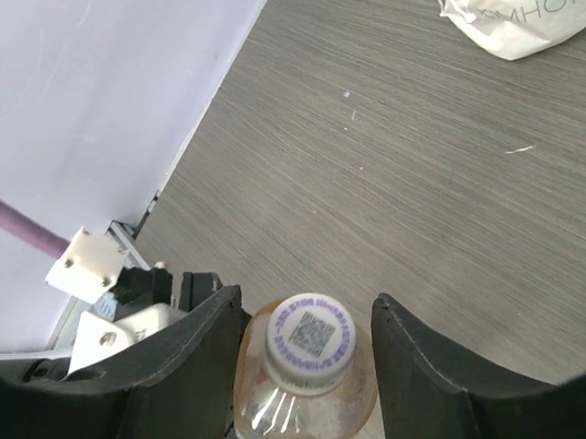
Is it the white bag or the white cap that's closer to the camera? the white cap
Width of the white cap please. around 0.028 m
